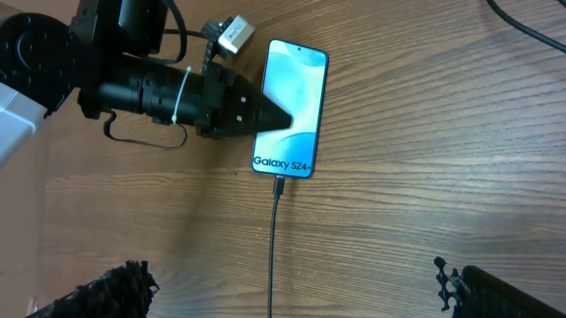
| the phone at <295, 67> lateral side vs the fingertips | left |
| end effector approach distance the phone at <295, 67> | 321 mm |
